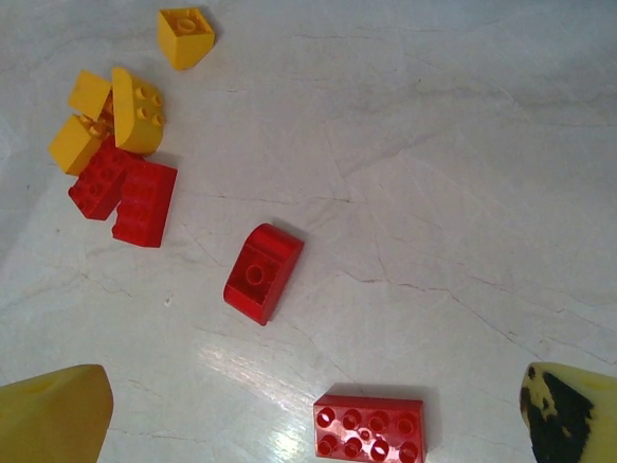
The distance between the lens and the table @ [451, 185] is 25 centimetres.
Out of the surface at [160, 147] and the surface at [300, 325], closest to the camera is the surface at [300, 325].
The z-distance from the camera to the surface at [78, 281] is 36 centimetres.
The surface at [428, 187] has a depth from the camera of 26 centimetres.
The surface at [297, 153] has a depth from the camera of 29 centimetres.
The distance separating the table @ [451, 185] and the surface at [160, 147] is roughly 23 centimetres.
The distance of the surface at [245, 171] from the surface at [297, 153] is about 4 centimetres.
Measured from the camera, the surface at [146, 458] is 32 centimetres away.
